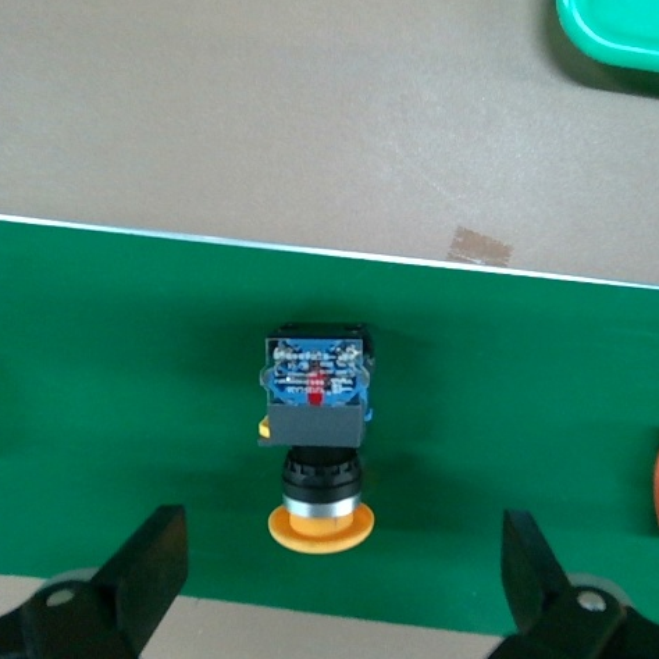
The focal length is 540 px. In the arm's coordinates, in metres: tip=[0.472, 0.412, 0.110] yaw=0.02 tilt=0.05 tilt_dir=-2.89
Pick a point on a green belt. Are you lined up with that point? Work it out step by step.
Green belt: at (562, 396)
Going straight down, the gripper lands at: (353, 501)
Gap right in the image ≈ 0.076 m
Gap up in the image ≈ 0.027 m
Image right, in the arm's axes = (cos(yaw), sin(yaw)) = (cos(0.02), sin(0.02)) = (1.000, 0.020)
Image up, in the arm's axes = (-sin(yaw), cos(yaw)) = (-0.020, 1.000)
Move = gap right × image right + gap up × image up = 0.076 × (1.000, 0.020) + 0.027 × (-0.020, 1.000) = (0.075, 0.029) m
Goal = tip + move = (0.472, 0.412) + (0.075, 0.029) = (0.547, 0.441) m
Distance to move = √(0.075² + 0.029²) = 0.080 m
Lined up (within 0.02 m)? 0.080 ≥ 0.02, so no
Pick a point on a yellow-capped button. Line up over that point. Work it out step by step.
Yellow-capped button: at (316, 444)
Going straight down, the gripper lands at: (353, 501)
Gap right in the image ≈ -0.013 m
Gap up in the image ≈ 0.019 m
Image right, in the arm's axes = (cos(yaw), sin(yaw)) = (cos(0.02), sin(0.02)) = (1.000, 0.020)
Image up, in the arm's axes = (-sin(yaw), cos(yaw)) = (-0.020, 1.000)
Move = gap right × image right + gap up × image up = -0.013 × (1.000, 0.020) + 0.019 × (-0.020, 1.000) = (-0.013, 0.019) m
Goal = tip + move = (0.472, 0.412) + (-0.013, 0.019) = (0.459, 0.431) m
Distance to move = √((-0.013)² + 0.019²) = 0.023 m
Lined up already (within 0.02 m)? 0.023 ≥ 0.02, so no
